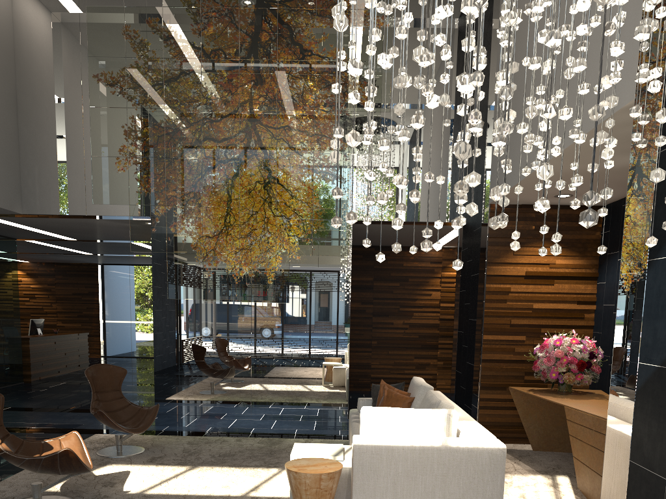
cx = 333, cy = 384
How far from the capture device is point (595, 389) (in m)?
6.47

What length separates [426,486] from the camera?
3.79 meters

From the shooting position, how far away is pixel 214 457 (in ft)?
19.2

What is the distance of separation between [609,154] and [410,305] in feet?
28.6

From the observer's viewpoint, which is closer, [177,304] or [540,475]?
[540,475]

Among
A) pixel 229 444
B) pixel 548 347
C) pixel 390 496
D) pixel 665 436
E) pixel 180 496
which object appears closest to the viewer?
pixel 665 436

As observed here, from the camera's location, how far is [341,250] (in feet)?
22.7

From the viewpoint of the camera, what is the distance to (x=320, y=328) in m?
7.97

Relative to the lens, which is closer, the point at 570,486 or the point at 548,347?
the point at 570,486

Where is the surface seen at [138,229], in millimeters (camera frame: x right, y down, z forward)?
(-2405, -1908, 6924)

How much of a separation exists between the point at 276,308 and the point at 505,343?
10.5ft

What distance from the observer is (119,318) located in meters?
17.1

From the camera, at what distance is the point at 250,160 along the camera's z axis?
680 centimetres

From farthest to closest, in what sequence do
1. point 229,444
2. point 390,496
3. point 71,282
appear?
point 71,282 → point 229,444 → point 390,496

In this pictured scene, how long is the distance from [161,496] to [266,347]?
3720 mm

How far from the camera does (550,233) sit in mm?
6423

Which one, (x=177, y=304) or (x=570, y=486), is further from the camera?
(x=177, y=304)

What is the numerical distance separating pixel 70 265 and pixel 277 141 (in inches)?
477

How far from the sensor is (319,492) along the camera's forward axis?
3.64 meters

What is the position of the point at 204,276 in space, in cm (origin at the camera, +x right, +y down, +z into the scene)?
(-160, -134, 699)

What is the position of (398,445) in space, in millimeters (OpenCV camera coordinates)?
(439, 412, 3766)

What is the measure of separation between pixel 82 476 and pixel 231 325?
3.43m

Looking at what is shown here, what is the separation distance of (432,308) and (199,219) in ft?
17.4
